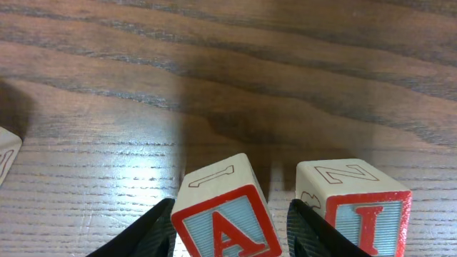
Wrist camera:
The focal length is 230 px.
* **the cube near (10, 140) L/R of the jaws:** Left.
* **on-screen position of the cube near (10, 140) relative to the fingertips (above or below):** Above.
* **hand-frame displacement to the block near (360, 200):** Right: 4.3 centimetres, then up: 1.9 centimetres, then back: 1.4 centimetres.
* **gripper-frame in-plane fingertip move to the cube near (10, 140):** Left: 8.7 centimetres, then up: 2.8 centimetres.
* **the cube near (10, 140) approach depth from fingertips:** 0.9 centimetres.
